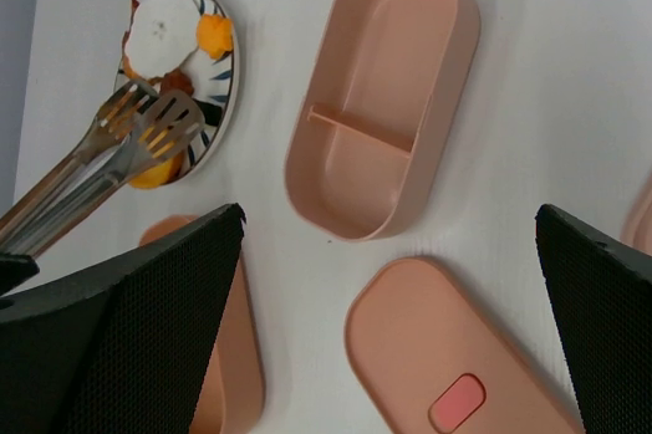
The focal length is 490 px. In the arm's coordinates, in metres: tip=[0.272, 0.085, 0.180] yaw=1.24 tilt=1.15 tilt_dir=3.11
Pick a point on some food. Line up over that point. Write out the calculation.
Food: pixel (214, 31)
Going straight down, the gripper lands at: (543, 224)
Error right in the image: about -0.280 m
Error up in the image: about 0.174 m
Image right, in the arm's axes = (cos(yaw), sin(yaw)) = (cos(1.24), sin(1.24)) = (0.325, 0.946)
Image up, in the arm's axes = (-sin(yaw), cos(yaw)) = (-0.946, 0.325)
Move = error right * image right + error up * image up = -0.280 * (0.325, 0.946) + 0.174 * (-0.946, 0.325) = (-0.256, -0.208) m
New position = tip + move = (0.272, 0.085) + (-0.256, -0.208) = (0.016, -0.123) m
Distance to move = sqrt((-0.256)^2 + (-0.208)^2) = 0.330 m
Already lined up (within 0.02 m)? 0.330 >= 0.02, so no
